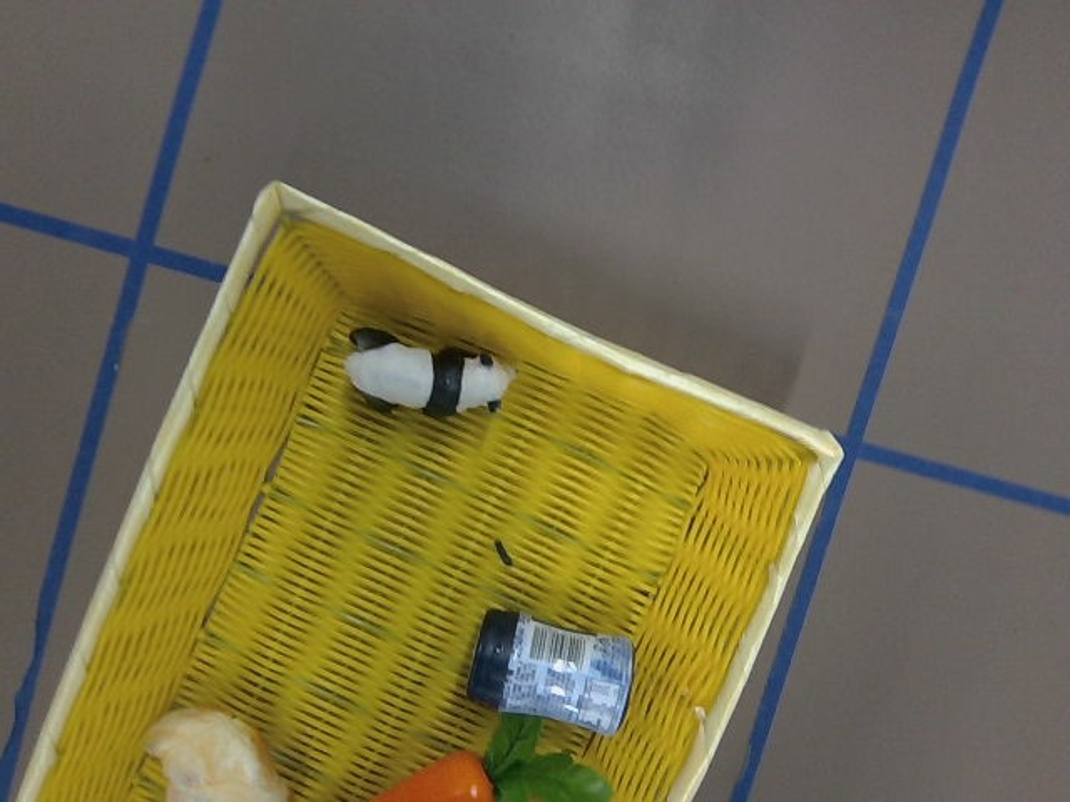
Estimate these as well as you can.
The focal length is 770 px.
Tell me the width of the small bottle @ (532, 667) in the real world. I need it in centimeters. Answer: 4.2 cm
